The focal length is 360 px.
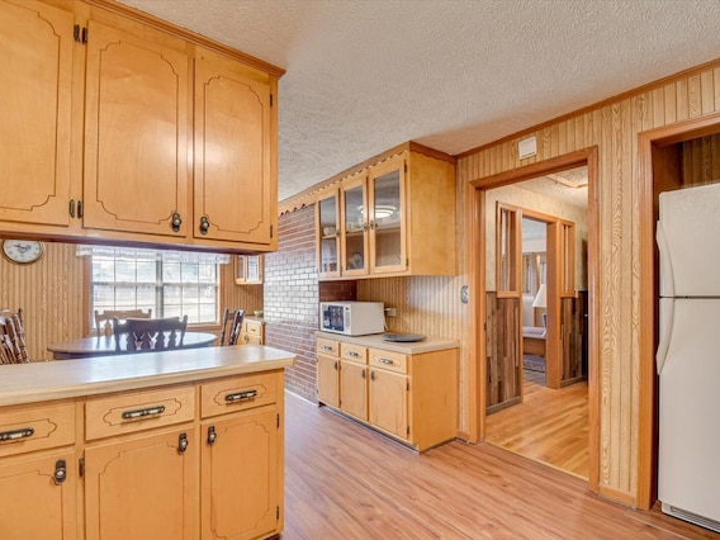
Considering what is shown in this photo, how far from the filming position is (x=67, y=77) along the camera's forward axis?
1529 mm

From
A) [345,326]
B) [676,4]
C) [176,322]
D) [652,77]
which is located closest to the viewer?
[676,4]

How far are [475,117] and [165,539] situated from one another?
2858mm

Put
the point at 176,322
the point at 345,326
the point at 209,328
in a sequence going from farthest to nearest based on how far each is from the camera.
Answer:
the point at 209,328, the point at 345,326, the point at 176,322

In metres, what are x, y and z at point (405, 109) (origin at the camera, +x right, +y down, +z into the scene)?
(0.30, -1.05, 2.38)

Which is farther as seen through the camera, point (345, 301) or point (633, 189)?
point (345, 301)

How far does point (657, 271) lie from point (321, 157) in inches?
101

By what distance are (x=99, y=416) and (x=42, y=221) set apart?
80 centimetres

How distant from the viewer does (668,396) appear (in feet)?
6.44

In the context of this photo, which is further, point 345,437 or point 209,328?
point 209,328

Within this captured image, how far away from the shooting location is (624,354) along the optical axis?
216 cm

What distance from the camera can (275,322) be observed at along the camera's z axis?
4.81m

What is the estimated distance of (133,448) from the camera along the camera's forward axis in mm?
1486

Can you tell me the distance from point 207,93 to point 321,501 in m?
2.38

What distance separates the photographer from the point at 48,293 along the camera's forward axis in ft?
15.2

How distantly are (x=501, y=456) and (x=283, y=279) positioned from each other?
3078 mm

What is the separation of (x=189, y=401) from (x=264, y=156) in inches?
50.5

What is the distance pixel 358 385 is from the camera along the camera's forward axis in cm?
336

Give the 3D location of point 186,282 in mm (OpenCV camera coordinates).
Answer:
(-2867, 199, 6158)

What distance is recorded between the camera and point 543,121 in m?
2.52

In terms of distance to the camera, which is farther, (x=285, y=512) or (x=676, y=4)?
(x=285, y=512)

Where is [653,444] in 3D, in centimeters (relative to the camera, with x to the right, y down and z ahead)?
(169, 100, 205)

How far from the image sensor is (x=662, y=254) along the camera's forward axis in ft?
6.53
